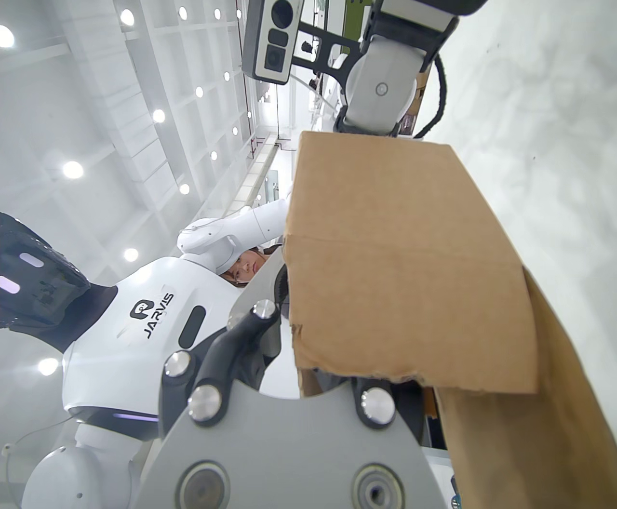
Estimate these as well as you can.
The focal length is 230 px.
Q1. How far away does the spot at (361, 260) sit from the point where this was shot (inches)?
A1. Relative to the camera, the spot at (361, 260) sits at a depth of 3 inches.

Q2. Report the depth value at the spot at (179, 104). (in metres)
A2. The depth of the spot at (179, 104) is 4.71 metres.

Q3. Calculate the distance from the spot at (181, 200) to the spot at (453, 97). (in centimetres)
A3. Between the spot at (181, 200) and the spot at (453, 97), the distance is 570 centimetres.

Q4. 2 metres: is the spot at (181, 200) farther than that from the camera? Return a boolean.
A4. True

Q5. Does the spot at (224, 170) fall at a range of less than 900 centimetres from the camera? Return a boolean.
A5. True

